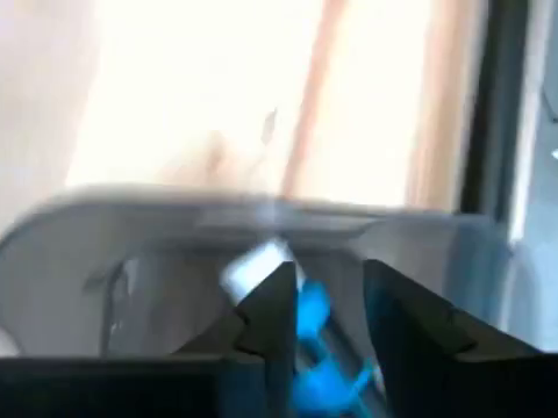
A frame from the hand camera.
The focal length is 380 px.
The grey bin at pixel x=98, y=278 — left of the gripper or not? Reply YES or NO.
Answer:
YES
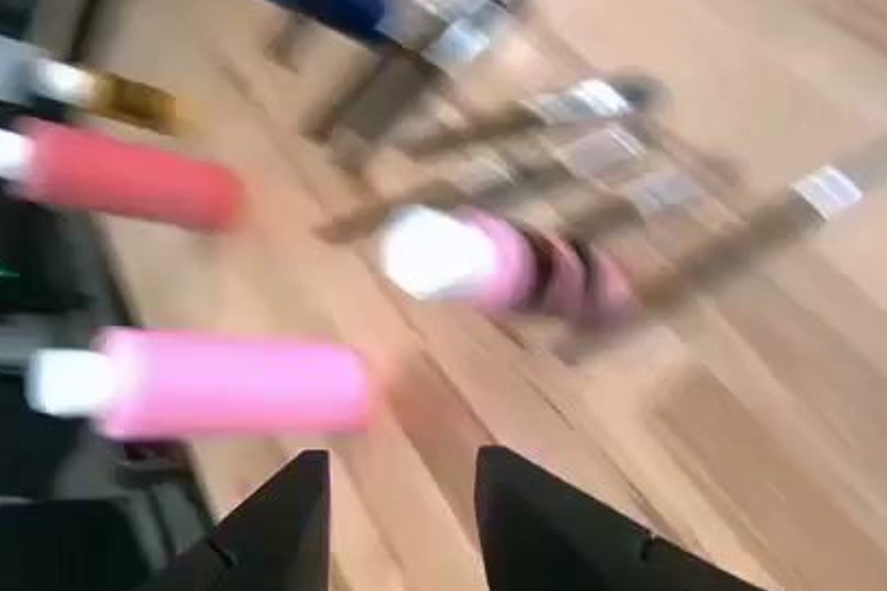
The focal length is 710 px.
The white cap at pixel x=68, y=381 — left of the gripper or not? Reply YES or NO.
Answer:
YES
